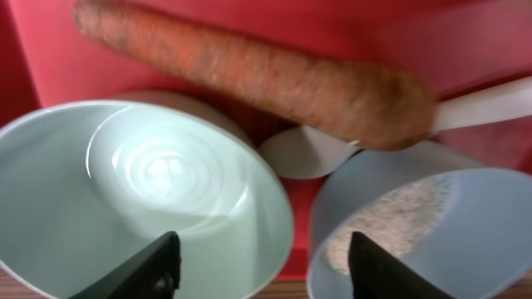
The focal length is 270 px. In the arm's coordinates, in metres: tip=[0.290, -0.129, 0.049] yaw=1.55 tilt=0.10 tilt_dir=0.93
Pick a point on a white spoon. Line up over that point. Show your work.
White spoon: at (303, 154)
Going straight down, the gripper lands at: (257, 168)
Error right in the image ≈ 0.024 m
Error up in the image ≈ 0.007 m
Image right, in the arm's axes = (cos(yaw), sin(yaw)) = (cos(1.55), sin(1.55)) = (0.021, 1.000)
Image up, in the arm's axes = (-sin(yaw), cos(yaw)) = (-1.000, 0.021)
Move = error right * image right + error up * image up = 0.024 * (0.021, 1.000) + 0.007 * (-1.000, 0.021) = (-0.006, 0.024) m
Goal = tip + move = (0.290, -0.129) + (-0.006, 0.024) = (0.284, -0.105) m
Distance to move = sqrt((-0.006)^2 + 0.024^2) = 0.025 m
Lined up already (within 0.02 m)? 0.025 >= 0.02, so no
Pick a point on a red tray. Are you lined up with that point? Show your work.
Red tray: at (459, 41)
Going straight down, the gripper lands at: (257, 168)
Error right in the image ≈ 0.094 m
Error up in the image ≈ 0.061 m
Image right, in the arm's axes = (cos(yaw), sin(yaw)) = (cos(1.55), sin(1.55)) = (0.021, 1.000)
Image up, in the arm's axes = (-sin(yaw), cos(yaw)) = (-1.000, 0.021)
Move = error right * image right + error up * image up = 0.094 * (0.021, 1.000) + 0.061 * (-1.000, 0.021) = (-0.059, 0.095) m
Goal = tip + move = (0.290, -0.129) + (-0.059, 0.095) = (0.231, -0.034) m
Distance to move = sqrt((-0.059)^2 + 0.095^2) = 0.112 m
Lined up (within 0.02 m)? 0.112 >= 0.02, so no
